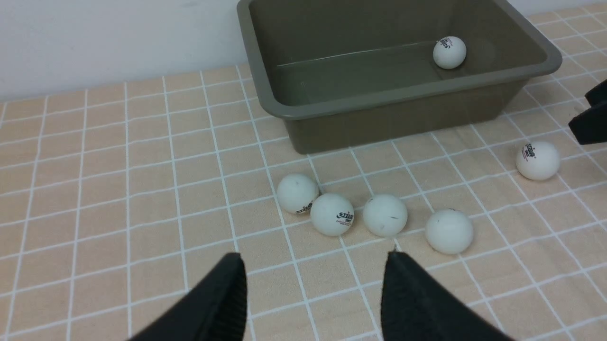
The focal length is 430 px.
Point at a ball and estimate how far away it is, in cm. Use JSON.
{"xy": [384, 211], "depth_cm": 37.4}
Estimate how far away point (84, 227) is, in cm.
41.3
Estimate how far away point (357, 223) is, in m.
0.409
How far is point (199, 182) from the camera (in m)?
0.447
